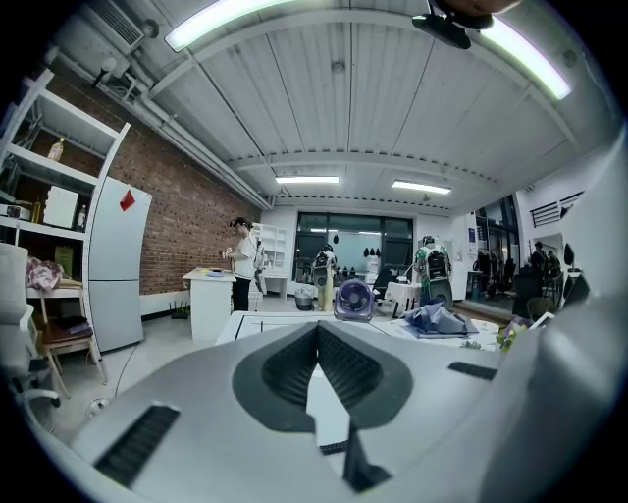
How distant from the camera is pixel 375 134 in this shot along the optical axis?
1.715 metres

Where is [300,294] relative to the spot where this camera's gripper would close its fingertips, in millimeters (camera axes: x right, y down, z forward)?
(-321, 869, 2962)

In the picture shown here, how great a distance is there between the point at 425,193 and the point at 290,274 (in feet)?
13.304

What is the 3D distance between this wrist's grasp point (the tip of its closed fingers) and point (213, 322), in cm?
194.4

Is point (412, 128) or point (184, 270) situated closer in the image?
point (412, 128)

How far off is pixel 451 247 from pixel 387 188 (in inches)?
97.73

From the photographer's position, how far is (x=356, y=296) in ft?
2.000

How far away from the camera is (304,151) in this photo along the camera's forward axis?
2.254m

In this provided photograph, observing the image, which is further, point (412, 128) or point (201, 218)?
point (201, 218)

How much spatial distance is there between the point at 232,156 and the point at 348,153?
7.021 feet

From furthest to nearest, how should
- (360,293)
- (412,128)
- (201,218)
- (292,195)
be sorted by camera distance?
(292,195) → (201,218) → (412,128) → (360,293)

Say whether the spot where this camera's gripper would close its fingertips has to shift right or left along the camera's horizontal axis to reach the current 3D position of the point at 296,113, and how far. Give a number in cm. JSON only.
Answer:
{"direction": "left", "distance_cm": 24.7}

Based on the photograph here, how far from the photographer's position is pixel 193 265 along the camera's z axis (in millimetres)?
2123

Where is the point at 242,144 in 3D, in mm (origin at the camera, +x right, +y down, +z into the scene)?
(-1218, -1779, 2036)

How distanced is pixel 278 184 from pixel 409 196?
134.67 inches

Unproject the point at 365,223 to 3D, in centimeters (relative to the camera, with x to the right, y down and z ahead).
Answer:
(146.2, -80.2, 418.6)

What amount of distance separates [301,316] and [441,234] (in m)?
4.873

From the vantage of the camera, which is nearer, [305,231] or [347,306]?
[347,306]

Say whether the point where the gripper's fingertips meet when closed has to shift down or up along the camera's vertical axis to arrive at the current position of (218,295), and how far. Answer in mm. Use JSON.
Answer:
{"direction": "down", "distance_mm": 454}

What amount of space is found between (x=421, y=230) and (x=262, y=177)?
14.561 ft

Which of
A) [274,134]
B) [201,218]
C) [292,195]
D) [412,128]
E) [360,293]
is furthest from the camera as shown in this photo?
[292,195]

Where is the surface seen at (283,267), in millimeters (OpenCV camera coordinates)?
(-870, 453, 3916)

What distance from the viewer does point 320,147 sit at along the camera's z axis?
7.038 feet

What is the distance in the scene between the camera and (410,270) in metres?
3.888

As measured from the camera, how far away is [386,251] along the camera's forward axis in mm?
4055

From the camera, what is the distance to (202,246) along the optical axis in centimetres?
229.5

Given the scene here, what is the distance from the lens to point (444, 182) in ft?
7.917
